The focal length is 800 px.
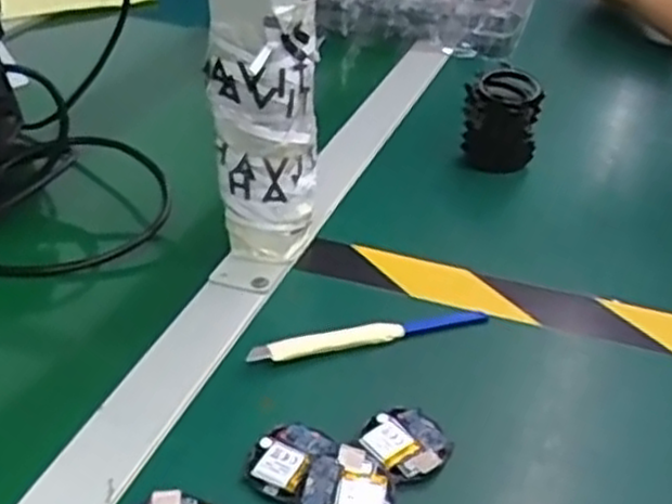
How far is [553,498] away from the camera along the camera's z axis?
374 millimetres

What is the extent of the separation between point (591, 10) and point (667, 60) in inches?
4.78

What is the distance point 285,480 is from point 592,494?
5.72 inches

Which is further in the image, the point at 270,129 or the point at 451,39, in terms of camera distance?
the point at 451,39

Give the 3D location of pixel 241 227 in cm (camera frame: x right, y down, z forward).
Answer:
(-5.9, -1.6, 50.6)

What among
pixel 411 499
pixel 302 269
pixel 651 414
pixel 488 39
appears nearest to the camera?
pixel 411 499

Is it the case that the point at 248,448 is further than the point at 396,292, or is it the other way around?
the point at 396,292

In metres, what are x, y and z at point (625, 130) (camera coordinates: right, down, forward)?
(0.253, -0.106, 0.688)

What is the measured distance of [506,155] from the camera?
2.063 ft

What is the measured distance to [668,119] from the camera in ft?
2.35

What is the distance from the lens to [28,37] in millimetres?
922

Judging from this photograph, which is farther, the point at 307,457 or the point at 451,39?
the point at 451,39

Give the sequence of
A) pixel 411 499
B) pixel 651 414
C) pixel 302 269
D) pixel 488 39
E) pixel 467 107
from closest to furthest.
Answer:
pixel 411 499 → pixel 651 414 → pixel 302 269 → pixel 467 107 → pixel 488 39

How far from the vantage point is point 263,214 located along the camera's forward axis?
0.49m

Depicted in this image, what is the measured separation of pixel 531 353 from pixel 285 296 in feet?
0.50

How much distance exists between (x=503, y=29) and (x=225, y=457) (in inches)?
23.40

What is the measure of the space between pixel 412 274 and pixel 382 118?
1.577ft

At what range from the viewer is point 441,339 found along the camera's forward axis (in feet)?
1.50

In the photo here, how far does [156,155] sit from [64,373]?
1.415 ft

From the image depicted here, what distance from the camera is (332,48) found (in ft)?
2.89

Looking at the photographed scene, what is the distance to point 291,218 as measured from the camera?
0.50 metres

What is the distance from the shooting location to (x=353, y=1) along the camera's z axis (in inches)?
33.81

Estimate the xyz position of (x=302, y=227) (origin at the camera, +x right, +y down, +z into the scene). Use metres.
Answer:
(-0.021, -0.016, 0.508)
